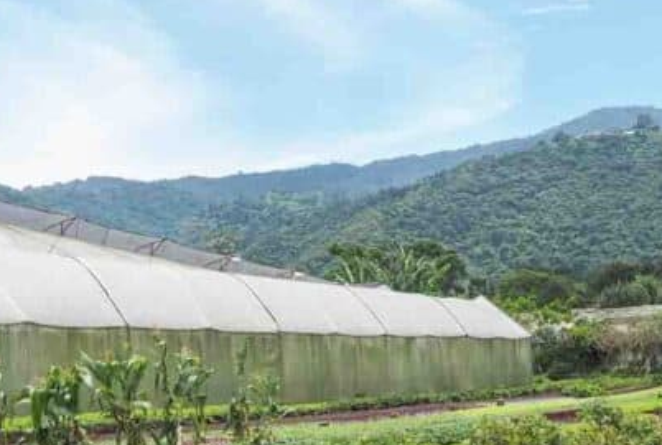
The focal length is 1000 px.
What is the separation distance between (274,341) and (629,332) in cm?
2414

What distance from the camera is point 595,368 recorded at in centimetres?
5055

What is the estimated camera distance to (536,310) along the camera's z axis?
192ft

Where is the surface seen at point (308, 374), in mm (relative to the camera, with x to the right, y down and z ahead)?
(-724, 5084, 33279)

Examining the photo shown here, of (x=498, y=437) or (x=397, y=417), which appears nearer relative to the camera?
(x=498, y=437)

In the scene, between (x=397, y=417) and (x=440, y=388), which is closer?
(x=397, y=417)

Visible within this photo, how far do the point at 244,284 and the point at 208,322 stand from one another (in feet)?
12.2

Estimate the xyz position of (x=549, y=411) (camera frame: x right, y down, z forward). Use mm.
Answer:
(6226, 5405, 27807)

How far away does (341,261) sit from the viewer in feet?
243

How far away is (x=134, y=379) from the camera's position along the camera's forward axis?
1668cm

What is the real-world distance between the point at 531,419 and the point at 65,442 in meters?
7.25

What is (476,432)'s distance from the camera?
13.1 m

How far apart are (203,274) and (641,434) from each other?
64.0 feet

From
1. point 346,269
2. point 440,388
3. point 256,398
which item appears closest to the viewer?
point 256,398

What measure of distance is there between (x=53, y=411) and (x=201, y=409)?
148 inches

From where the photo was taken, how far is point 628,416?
15785 millimetres

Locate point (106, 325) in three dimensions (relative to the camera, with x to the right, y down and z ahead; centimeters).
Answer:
(-577, 270, 2665)

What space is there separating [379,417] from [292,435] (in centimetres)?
799

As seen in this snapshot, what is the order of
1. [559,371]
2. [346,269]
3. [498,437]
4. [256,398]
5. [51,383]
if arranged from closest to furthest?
[498,437], [51,383], [256,398], [559,371], [346,269]

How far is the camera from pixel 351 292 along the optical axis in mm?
38486

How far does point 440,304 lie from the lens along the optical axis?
42895 mm

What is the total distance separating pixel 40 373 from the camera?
2446 centimetres

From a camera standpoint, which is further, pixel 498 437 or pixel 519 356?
pixel 519 356
